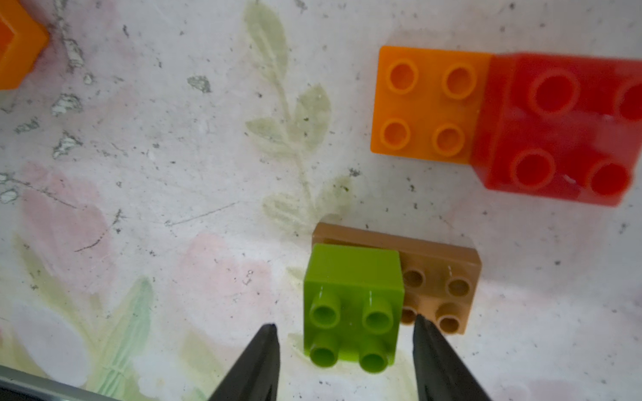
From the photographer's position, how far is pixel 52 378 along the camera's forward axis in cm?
23.1

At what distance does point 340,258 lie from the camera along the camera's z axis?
0.100 meters

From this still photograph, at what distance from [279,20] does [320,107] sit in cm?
3.0

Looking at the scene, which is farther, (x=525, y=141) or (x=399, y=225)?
(x=399, y=225)

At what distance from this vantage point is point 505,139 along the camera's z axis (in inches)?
2.57

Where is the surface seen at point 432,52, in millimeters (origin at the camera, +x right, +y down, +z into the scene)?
(32, -40, 78)

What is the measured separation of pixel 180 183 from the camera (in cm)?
13.5

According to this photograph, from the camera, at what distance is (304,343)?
3.98 inches

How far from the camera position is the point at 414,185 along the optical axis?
106 millimetres

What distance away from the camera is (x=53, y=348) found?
215mm

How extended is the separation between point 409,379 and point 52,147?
0.200m

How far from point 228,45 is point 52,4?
0.076m

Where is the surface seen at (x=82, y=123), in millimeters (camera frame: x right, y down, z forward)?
(-106, -33, 136)

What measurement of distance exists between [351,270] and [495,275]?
61 mm

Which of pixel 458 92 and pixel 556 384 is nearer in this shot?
pixel 458 92

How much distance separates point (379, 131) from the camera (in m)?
0.088

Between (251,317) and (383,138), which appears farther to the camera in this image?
(251,317)

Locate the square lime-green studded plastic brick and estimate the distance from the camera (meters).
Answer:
[352,296], 0.092 meters
